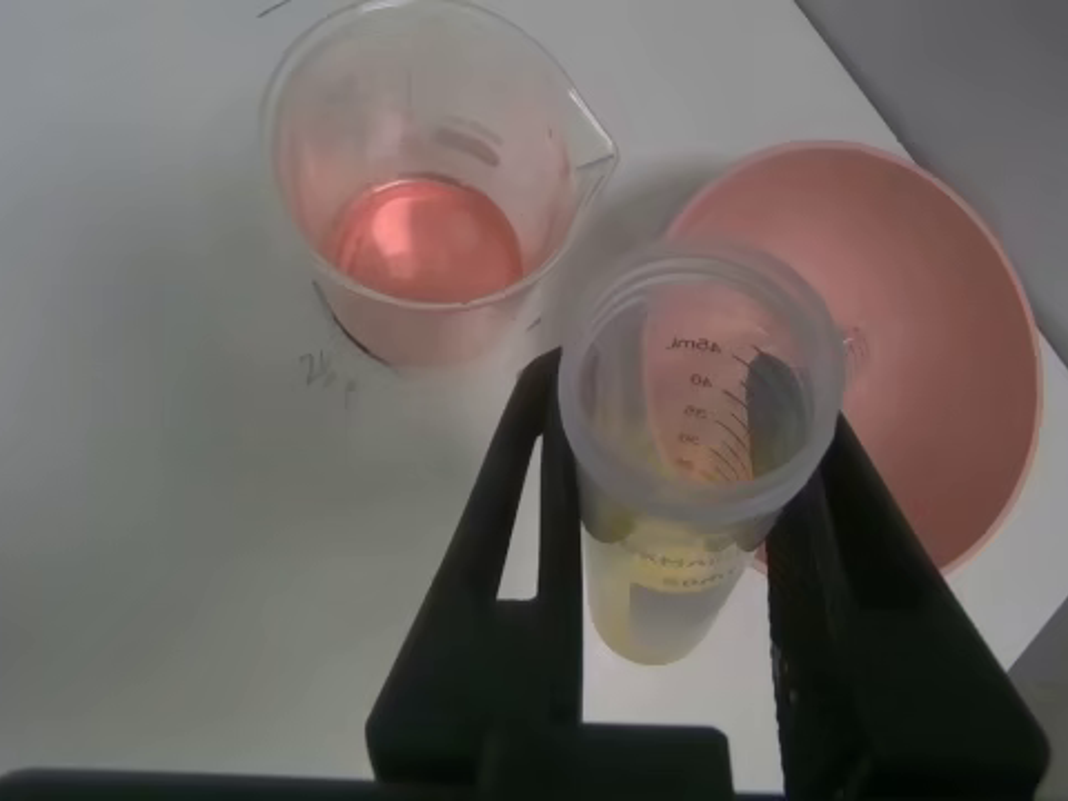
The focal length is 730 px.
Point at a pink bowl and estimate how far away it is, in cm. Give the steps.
Pixel: (826, 203)
Opposite edges: (763, 152), (1024, 473)
Span in the image = √((1024 − 763)² + (473 − 152)²) = 414 px
Real span ≈ 14.1 cm
Depth = focal length × real span / span in the image = 730 × 14.1 / 414 = 24.9 cm
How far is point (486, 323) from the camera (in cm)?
27.5
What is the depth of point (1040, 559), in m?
0.337
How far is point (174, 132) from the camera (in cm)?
25.6
